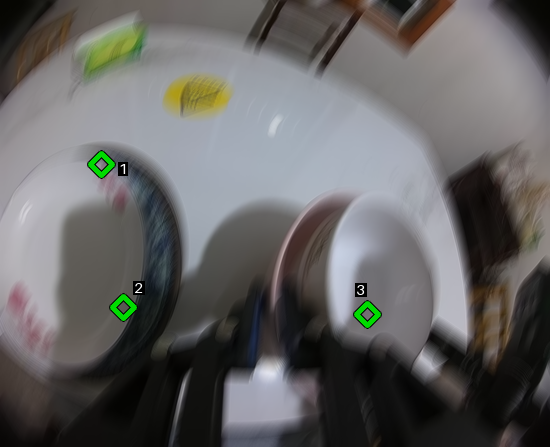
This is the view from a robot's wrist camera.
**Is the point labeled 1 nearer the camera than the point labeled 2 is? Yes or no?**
no

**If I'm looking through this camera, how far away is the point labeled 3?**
roughly 15.8 centimetres

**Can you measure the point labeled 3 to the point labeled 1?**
roughly 25.9 centimetres

